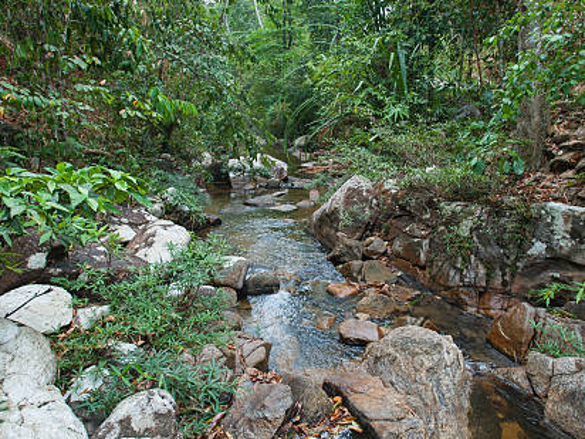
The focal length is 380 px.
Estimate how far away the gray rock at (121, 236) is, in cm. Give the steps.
Edge pixels: (111, 233), (136, 233)
Real size ≈ 30.0 cm
Apparent size = 136 - 111 = 25 px
Distance = focal length * real size / apparent size = 380 * 30.0 / 25 = 456.0 cm
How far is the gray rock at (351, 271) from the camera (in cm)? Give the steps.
Edge pixels: (336, 268), (362, 268)
Real size ≈ 37.5 cm
Apparent size = 362 - 336 = 26 px
Distance = focal length * real size / apparent size = 380 * 37.5 / 26 = 548.1 cm
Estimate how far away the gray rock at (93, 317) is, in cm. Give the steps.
Edge pixels: (73, 320), (110, 312)
Real size ≈ 26.5 cm
Apparent size = sqrt((110 - 73)^2 + (320 - 312)^2) = 38 px
Distance = focal length * real size / apparent size = 380 * 26.5 / 38 = 265.0 cm
